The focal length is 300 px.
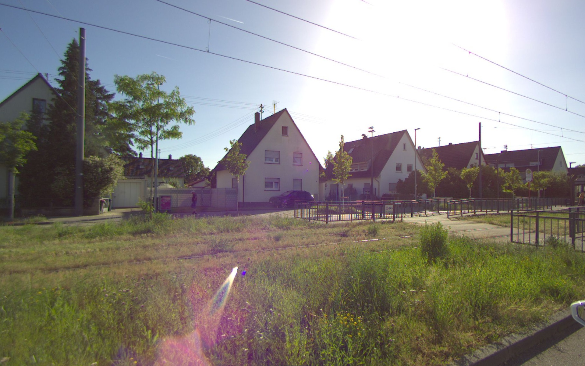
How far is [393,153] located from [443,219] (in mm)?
25737

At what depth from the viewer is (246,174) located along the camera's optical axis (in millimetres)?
29327

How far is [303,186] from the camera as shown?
32687 mm

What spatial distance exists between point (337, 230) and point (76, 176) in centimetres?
1645

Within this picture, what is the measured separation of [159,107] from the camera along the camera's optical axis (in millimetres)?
11211

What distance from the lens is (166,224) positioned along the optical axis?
1016cm

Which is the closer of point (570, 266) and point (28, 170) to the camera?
point (570, 266)

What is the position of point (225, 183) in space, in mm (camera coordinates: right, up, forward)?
(-7873, 181, 34048)

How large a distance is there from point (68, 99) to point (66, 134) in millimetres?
3290

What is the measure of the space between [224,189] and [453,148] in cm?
4181

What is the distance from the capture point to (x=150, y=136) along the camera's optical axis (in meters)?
11.7

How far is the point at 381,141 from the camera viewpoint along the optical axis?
42.6 metres

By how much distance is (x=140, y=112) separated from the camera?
431 inches

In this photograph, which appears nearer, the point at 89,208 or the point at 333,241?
the point at 333,241

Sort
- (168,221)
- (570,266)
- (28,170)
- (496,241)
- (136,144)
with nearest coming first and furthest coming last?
(570,266) → (496,241) → (168,221) → (136,144) → (28,170)

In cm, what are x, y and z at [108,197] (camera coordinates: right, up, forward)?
(-1457, -91, 2344)

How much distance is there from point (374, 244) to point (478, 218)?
35.3ft

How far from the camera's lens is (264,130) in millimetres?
30532

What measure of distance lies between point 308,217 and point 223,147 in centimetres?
876

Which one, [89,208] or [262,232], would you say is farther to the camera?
[89,208]

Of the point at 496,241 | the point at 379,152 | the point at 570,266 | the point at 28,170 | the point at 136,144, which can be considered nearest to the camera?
the point at 570,266

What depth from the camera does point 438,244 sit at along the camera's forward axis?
634 centimetres

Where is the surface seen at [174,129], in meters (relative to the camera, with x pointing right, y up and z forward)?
(-4.61, 2.04, 11.54)
